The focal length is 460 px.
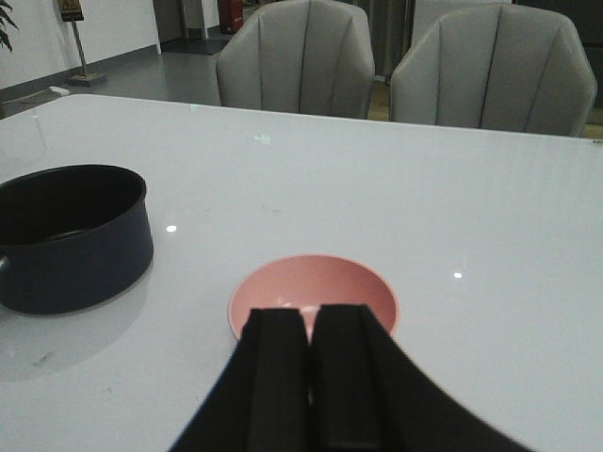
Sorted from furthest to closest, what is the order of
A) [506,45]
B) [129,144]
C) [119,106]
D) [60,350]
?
[506,45] > [119,106] > [129,144] > [60,350]

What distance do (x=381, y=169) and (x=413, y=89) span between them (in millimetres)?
577

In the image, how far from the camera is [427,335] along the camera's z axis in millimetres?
415

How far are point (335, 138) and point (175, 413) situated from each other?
58.9 centimetres

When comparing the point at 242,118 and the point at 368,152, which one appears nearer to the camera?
the point at 368,152

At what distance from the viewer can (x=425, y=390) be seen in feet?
0.260

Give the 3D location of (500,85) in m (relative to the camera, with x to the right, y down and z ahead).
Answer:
(0.519, -0.334, 1.202)

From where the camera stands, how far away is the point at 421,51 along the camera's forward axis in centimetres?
119.8

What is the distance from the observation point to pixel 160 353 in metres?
0.401

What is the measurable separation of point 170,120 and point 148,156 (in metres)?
0.190

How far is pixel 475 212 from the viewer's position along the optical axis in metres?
0.603

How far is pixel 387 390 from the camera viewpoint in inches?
3.12

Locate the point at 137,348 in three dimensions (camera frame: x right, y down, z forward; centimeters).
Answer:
(-14.1, 11.7, 40.6)

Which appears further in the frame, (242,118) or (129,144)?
(242,118)

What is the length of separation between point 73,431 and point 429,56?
1147mm

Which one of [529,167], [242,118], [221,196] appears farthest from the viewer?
[242,118]

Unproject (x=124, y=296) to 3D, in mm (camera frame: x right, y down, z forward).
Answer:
(-174, 81, 467)

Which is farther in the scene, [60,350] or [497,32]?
[497,32]

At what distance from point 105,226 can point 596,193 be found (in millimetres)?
624

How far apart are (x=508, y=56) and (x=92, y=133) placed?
3.269ft

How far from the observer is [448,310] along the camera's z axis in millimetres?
443

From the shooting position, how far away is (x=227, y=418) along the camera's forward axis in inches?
2.92

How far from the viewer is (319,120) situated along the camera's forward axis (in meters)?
0.933
